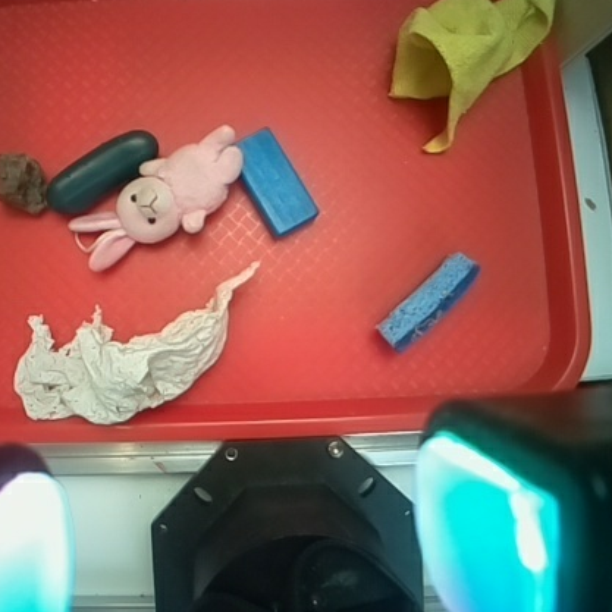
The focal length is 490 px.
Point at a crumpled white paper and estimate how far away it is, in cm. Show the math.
Pixel: (124, 361)
Edges: (13, 384), (226, 333)
Span in the image = sqrt((226 - 13)**2 + (384 - 333)**2) = 219 px
Physical span ~ 13.0 cm
Distance from the camera = focal length * physical span / span in the image = 490 * 13.0 / 219 = 29.1 cm
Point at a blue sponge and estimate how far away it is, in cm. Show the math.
Pixel: (429, 300)
Edges: (387, 343), (470, 260)
Span in the image = sqrt((470 - 387)**2 + (343 - 260)**2) = 117 px
Physical span ~ 6.9 cm
Distance from the camera = focal length * physical span / span in the image = 490 * 6.9 / 117 = 28.9 cm
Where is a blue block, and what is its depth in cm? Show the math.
Pixel: (279, 181)
Edges: (246, 138), (299, 228)
Span in the image = sqrt((299 - 246)**2 + (228 - 138)**2) = 104 px
Physical span ~ 6.4 cm
Distance from the camera = focal length * physical span / span in the image = 490 * 6.4 / 104 = 30.2 cm
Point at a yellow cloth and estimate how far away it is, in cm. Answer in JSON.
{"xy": [468, 37], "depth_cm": 25.1}
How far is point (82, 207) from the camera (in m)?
0.284
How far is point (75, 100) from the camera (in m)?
0.303
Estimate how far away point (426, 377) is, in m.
0.295
